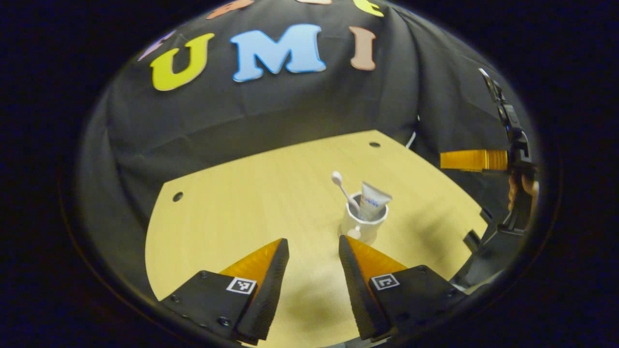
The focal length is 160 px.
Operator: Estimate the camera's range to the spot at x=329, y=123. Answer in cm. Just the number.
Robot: 74
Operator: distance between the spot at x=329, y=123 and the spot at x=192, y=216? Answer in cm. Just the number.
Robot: 77
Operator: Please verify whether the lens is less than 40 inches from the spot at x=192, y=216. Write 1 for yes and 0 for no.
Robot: 1
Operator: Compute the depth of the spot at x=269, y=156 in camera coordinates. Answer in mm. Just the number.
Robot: 665
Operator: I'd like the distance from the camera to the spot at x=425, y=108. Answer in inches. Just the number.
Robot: 25
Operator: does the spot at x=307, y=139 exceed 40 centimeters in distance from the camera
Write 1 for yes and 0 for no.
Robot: 1
